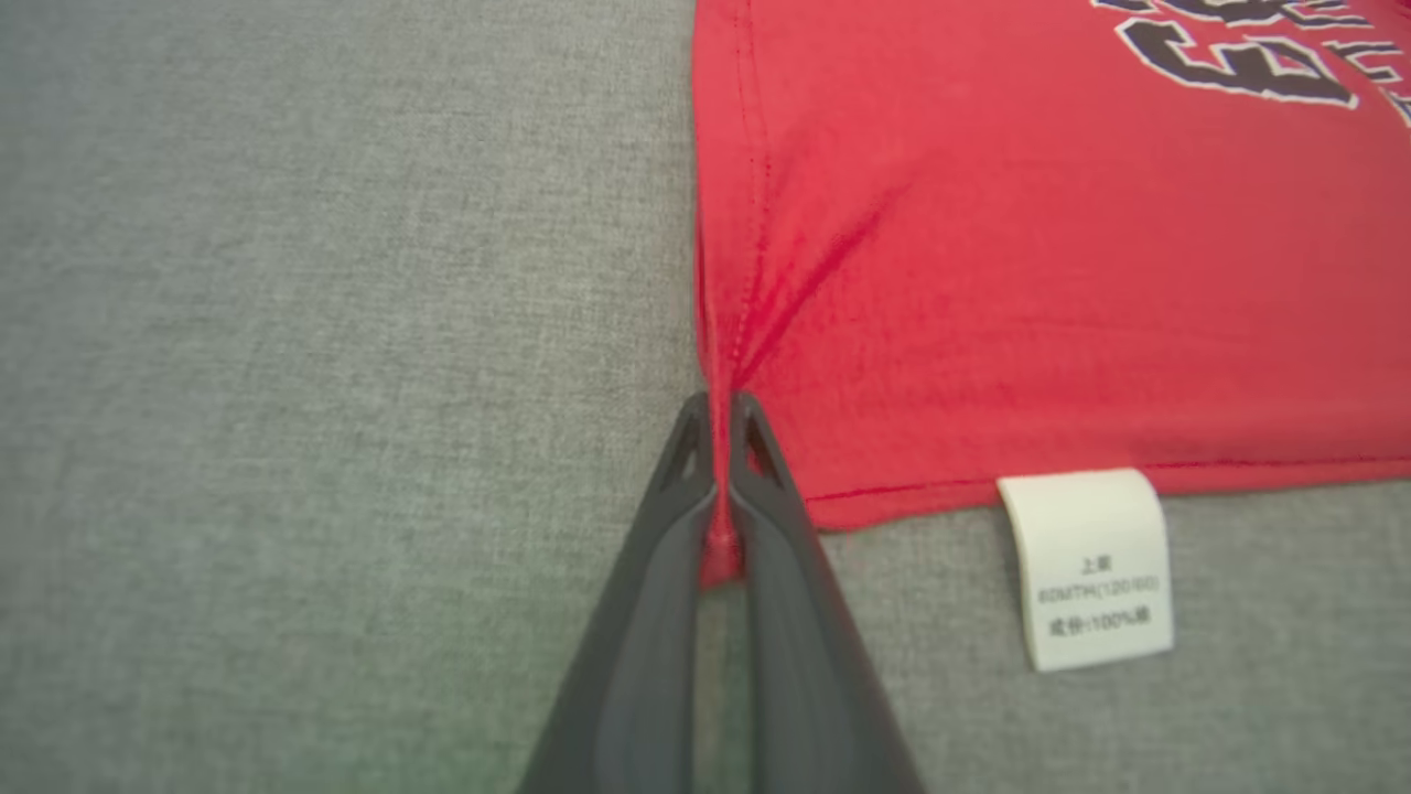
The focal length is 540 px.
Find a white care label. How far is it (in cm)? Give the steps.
Pixel: (1085, 514)
Edges: (1075, 473), (1109, 660)
Size in pixels = sqrt((1109 - 1075)**2 + (660 - 473)**2) = 190 px
Physical size ~ 3.1 cm
Distance = focal length * physical size / size in pixels = 540 * 3.1 / 190 = 8.8 cm
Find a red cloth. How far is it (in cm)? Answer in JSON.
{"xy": [1055, 251], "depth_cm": 12.1}
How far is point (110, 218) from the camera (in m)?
0.112
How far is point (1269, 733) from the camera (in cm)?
8.3
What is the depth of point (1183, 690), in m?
0.085
